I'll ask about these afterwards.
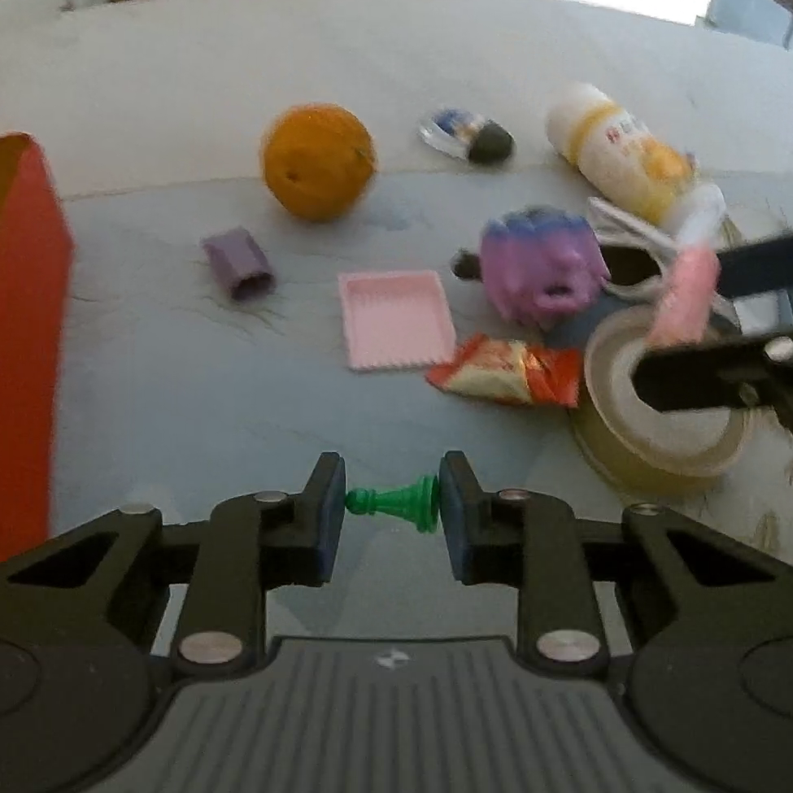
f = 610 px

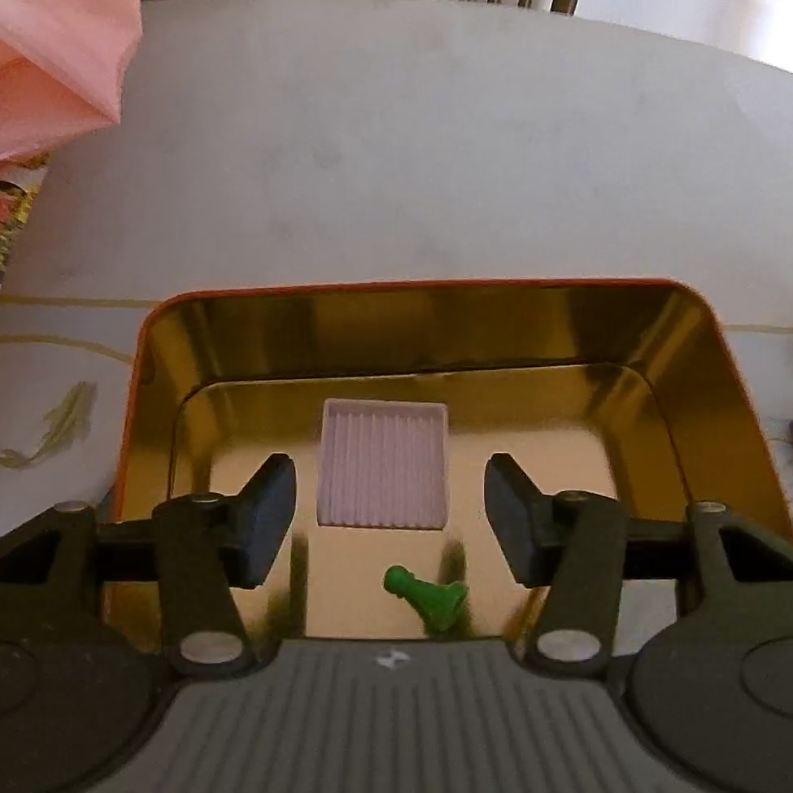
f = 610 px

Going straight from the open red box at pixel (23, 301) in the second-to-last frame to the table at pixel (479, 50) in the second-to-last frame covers 373 millimetres.
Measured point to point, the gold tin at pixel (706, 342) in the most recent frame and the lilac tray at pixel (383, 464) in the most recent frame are 115 millimetres apart.
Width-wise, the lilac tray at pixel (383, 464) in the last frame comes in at 42 millimetres.
